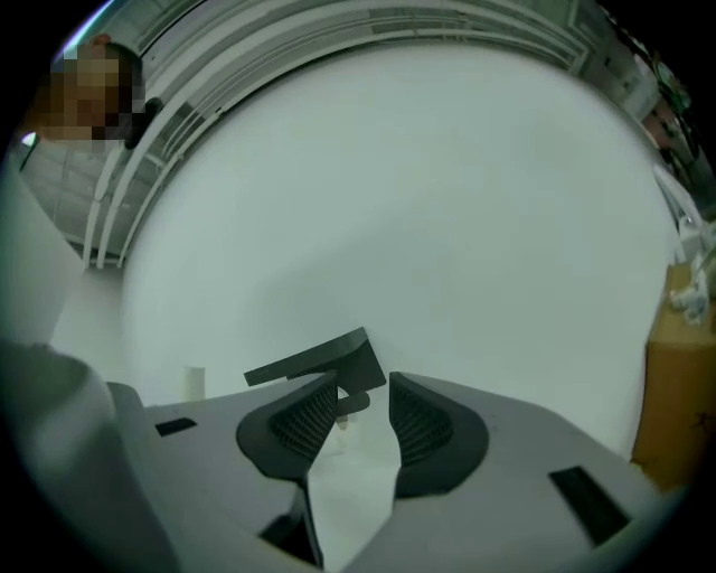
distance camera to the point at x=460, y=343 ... 8.7 in
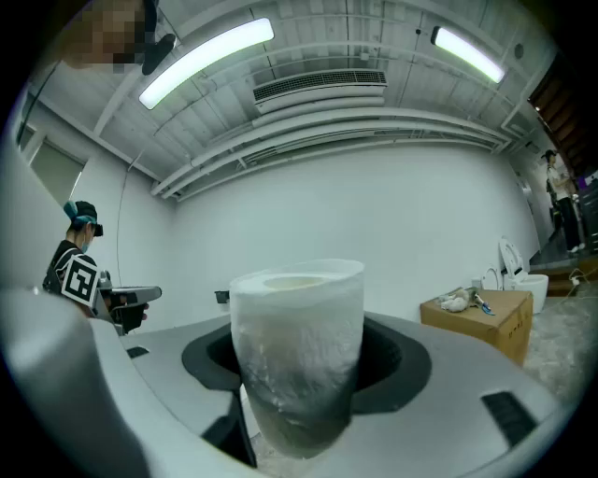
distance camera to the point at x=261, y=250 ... 58.9 in
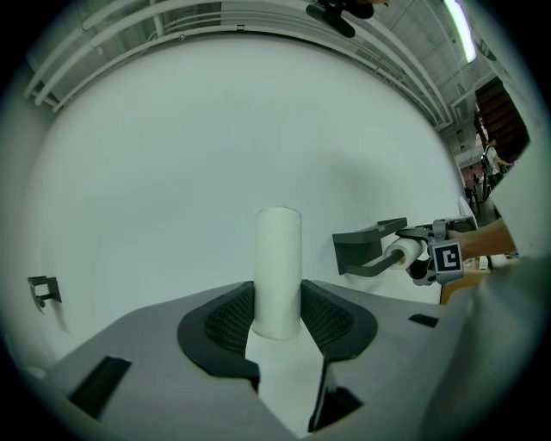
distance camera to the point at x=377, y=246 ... 12.0 in
